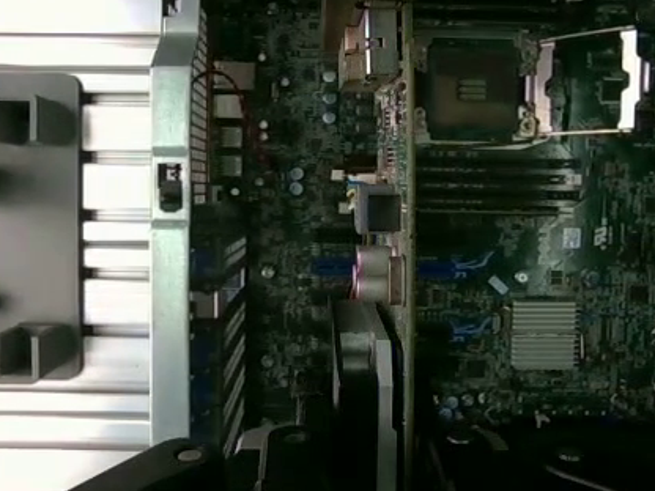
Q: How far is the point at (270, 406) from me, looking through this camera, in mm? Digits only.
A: 416
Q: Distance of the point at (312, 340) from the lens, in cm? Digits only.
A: 41.2
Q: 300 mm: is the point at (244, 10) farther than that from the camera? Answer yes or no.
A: yes
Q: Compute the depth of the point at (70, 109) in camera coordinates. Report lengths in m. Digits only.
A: 0.414
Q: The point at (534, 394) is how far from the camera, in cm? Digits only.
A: 41.5
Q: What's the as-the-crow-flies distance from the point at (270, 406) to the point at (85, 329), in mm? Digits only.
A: 139
